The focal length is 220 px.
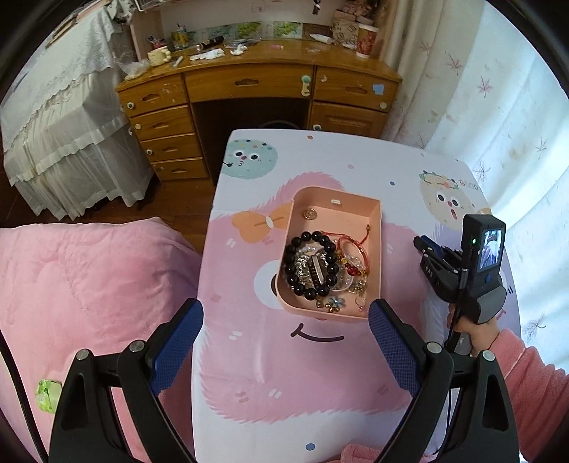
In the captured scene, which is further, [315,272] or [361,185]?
[361,185]

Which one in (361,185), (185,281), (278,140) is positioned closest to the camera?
(361,185)

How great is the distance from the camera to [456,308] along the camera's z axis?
0.19 meters

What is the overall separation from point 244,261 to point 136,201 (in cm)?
124.3

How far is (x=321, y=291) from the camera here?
25.3 centimetres

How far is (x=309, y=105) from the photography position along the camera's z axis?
75.0cm

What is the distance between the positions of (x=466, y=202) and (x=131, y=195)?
4.841 feet

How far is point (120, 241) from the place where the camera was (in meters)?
0.44

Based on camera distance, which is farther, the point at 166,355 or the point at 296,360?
the point at 296,360

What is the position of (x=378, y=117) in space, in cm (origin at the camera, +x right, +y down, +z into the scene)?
(40.9, -53.1, 76.3)

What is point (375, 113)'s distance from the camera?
0.74 m

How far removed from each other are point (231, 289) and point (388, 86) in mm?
885

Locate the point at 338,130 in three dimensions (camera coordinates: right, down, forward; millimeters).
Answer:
(243, -487, 855)

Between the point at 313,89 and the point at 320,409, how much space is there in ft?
3.01

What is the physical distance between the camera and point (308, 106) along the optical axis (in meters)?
0.77

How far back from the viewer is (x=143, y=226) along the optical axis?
0.47m

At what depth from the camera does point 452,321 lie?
0.657ft

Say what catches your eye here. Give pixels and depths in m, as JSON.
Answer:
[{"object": "pink tray", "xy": [375, 249], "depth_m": 0.288}]
